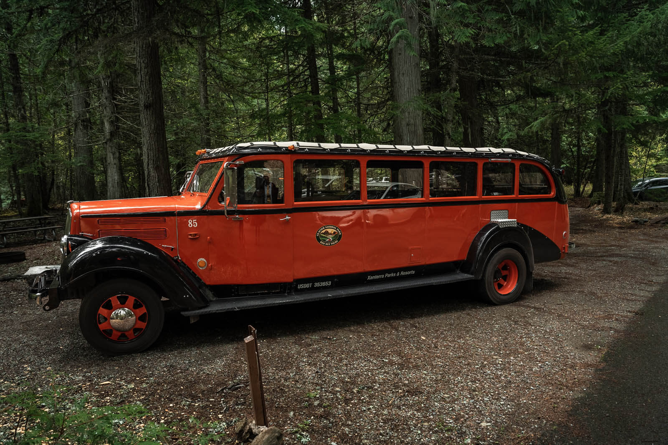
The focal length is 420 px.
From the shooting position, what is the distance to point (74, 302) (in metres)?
7.16

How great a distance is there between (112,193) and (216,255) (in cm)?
1007

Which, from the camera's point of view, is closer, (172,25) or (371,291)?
(371,291)

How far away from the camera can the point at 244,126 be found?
16328 mm

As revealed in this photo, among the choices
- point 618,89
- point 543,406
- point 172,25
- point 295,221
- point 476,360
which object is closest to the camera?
point 543,406

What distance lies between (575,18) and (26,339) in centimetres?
1671

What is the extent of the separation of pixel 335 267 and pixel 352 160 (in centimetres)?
149

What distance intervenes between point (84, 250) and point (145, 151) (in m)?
4.81

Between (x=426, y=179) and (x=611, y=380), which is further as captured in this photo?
(x=426, y=179)

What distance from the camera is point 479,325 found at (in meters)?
5.89

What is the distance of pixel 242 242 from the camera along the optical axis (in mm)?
5305

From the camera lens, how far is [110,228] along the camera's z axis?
4992mm

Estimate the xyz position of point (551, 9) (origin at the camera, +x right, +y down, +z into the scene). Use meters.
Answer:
(5.18, -5.08, 10.09)

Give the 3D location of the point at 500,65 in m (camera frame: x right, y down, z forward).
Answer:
(5.14, -4.85, 13.07)

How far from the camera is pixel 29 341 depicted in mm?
5363

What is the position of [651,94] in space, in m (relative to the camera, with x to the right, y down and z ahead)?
(10.05, -4.05, 13.37)

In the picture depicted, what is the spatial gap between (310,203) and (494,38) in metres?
7.08

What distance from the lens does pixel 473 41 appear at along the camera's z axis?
471 inches

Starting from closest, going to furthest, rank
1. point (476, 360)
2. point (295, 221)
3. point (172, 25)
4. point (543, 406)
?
point (543, 406) → point (476, 360) → point (295, 221) → point (172, 25)

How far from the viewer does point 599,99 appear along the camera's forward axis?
14.0 m

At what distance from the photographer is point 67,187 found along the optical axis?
3353 cm

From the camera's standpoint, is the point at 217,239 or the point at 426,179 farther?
the point at 426,179

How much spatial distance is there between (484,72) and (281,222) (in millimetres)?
10476
